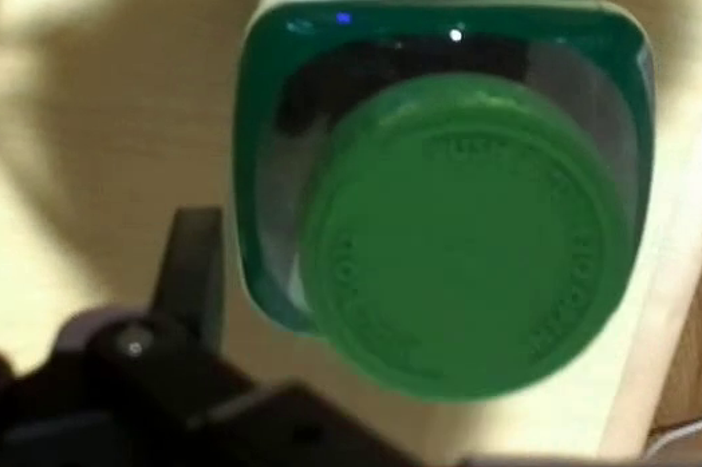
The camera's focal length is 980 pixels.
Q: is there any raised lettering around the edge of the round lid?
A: yes, there is
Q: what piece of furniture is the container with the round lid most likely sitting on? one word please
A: table
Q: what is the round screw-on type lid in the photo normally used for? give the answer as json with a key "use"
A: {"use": "closing a container"}
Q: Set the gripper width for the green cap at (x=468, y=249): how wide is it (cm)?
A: My estimate is 5.6 centimetres.
